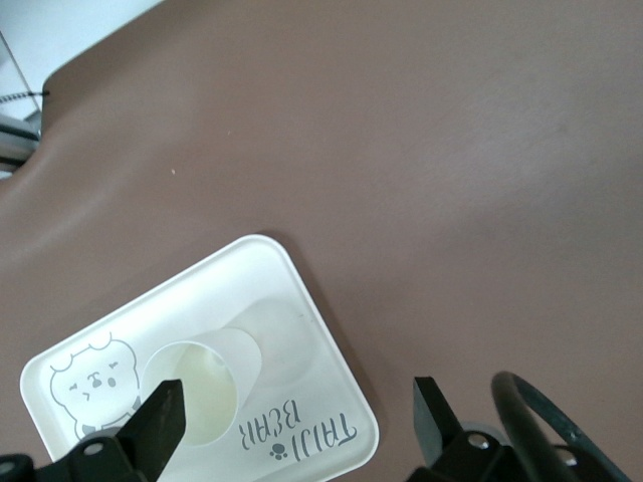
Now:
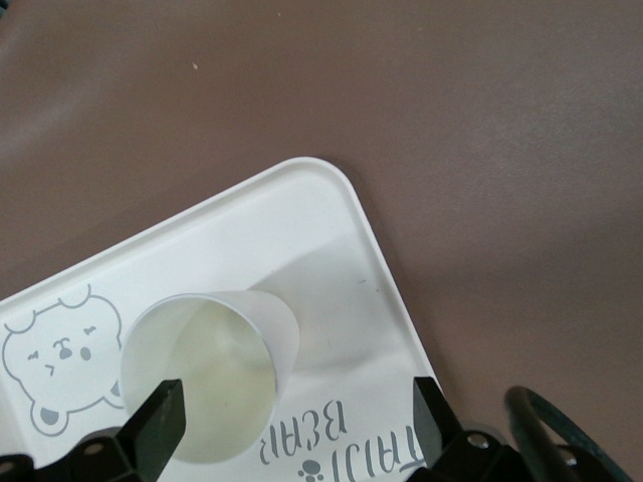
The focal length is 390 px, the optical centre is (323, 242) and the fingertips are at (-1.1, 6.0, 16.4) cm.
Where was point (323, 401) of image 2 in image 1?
[282, 401]
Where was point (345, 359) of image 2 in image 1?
[294, 371]
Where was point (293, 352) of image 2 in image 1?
[257, 368]
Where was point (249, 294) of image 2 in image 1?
[223, 331]
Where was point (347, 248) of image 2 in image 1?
[287, 293]
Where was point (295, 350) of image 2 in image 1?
[259, 367]
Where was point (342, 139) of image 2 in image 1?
[278, 218]
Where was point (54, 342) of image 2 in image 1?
[88, 376]
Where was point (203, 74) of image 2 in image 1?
[179, 177]
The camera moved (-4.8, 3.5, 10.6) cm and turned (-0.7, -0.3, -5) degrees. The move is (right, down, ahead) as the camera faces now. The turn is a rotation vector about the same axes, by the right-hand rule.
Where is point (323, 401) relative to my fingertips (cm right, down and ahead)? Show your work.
In image 1: (282, 401)
Lens distortion: small
With the camera's turn undone = (282, 401) rotated by (0.7, 0.3, 5) degrees = (271, 391)
Shift in x = 271 − 323 = -52 px
Pixels from centre = 271 − 323 = -52 px
Depth = (focal length × move right − pixels from centre × move ahead) ÷ shift = (390 × (-4.8) − (-52) × 10.6) ÷ (-52) = (-1872 − (-551.2)) ÷ (-52) = -1320.8 ÷ (-52) = 25.4 cm
Right of the camera = (x − centre x) × depth ÷ focal length = (323 − 323) × 25.4 ÷ 390 = 0.0 cm
Down from the camera = (y − centre y) × depth ÷ focal length = (401 − 242) × 25.4 ÷ 390 = 10.4 cm
From the fingertips = (right, down, depth) − fingertips = (0.0, 10.4, 25.4) − (-1.1, 6.0, 16.4) = (1.1, 4.4, 9.0) cm
If I closed now, would that point be between the fingertips? no
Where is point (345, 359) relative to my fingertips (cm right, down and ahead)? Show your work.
In image 1: (294, 371)
Lens distortion: small
With the camera's turn undone = (294, 371) rotated by (0.7, 0.3, 5) degrees = (285, 363)
Shift in x = 285 − 345 = -60 px
Pixels from centre = 285 − 323 = -38 px
Depth = (focal length × move right − pixels from centre × move ahead) ÷ shift = (390 × (-4.8) − (-38) × 10.6) ÷ (-60) = (-1872 − (-402.8)) ÷ (-60) = -1469.2 ÷ (-60) = 24.5 cm
Right of the camera = (x − centre x) × depth ÷ focal length = (345 − 323) × 24.5 ÷ 390 = 1.4 cm
Down from the camera = (y − centre y) × depth ÷ focal length = (359 − 242) × 24.5 ÷ 390 = 7.3 cm
From the fingertips = (right, down, depth) − fingertips = (1.4, 7.3, 24.5) − (-1.1, 6.0, 16.4) = (2.5, 1.3, 8.1) cm
If I closed now, would that point be between the fingertips? no
